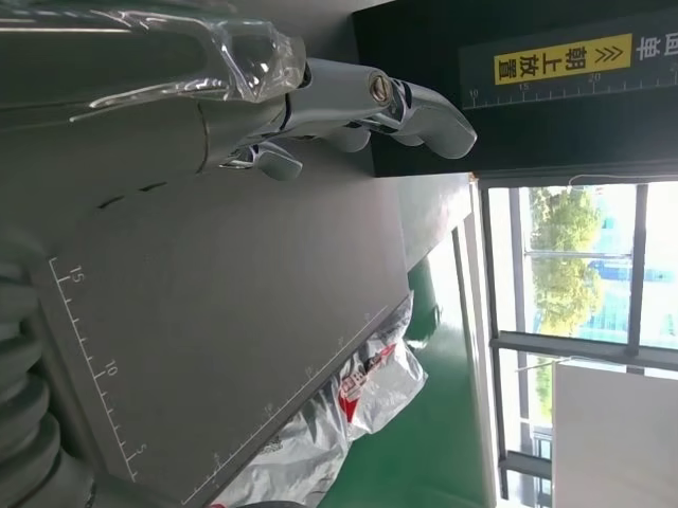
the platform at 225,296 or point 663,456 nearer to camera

The platform at 225,296.

